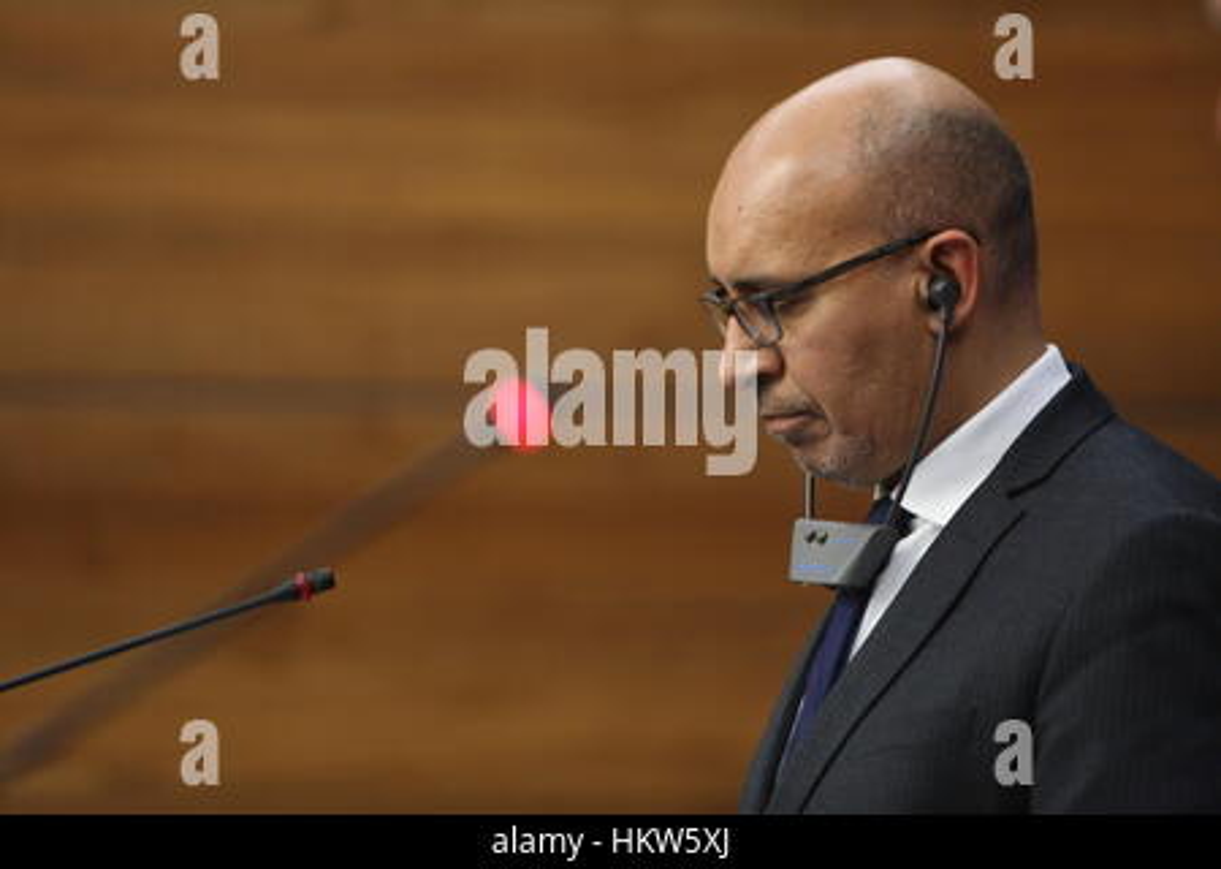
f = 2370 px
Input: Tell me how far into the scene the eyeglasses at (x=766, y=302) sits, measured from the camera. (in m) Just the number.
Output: 1.307
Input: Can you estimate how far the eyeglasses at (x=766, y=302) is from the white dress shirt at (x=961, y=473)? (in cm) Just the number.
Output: 14.3
